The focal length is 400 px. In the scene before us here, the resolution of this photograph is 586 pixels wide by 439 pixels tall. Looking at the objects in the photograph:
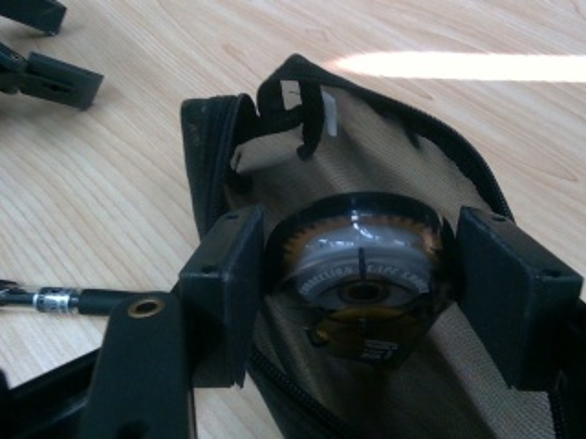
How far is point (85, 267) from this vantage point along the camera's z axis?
200mm

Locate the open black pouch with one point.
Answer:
(372, 138)

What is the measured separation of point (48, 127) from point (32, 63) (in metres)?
0.044

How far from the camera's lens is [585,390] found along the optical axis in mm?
63

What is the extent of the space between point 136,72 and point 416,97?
19.1cm

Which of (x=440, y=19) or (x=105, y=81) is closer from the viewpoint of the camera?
(x=105, y=81)

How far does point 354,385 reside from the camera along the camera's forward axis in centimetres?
16.5

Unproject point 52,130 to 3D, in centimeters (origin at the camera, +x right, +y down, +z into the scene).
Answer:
(-14.7, -5.4, 25.3)

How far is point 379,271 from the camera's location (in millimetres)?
88

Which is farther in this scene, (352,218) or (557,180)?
(557,180)

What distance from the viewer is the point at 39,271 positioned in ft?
0.656

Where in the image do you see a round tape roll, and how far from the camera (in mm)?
(358, 275), 88 mm

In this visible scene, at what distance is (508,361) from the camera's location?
75 mm

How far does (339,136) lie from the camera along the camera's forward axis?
227 millimetres

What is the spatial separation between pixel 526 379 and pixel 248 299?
0.185 feet

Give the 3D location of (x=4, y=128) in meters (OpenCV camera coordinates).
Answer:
(-0.177, -0.056, 0.256)

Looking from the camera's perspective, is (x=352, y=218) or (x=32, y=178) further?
(x=32, y=178)

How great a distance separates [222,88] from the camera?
0.876ft

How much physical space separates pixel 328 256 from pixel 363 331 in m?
0.023
